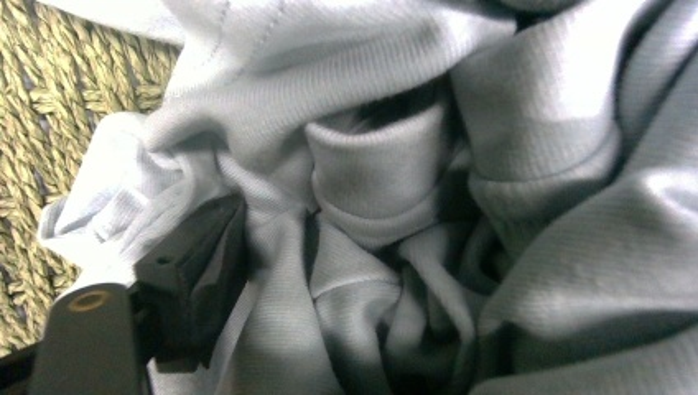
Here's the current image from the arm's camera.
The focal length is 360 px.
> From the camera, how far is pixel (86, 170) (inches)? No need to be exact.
Looks like 3 inches.
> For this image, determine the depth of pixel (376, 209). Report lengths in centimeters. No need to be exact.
Approximately 7 centimeters.
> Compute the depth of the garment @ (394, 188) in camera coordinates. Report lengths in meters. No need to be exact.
That's 0.07 meters.
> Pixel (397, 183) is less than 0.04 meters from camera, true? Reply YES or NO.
NO
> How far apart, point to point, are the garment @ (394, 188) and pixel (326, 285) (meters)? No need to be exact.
Around 0.02 meters.
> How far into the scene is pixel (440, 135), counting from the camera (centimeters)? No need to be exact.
Close to 6 centimeters.
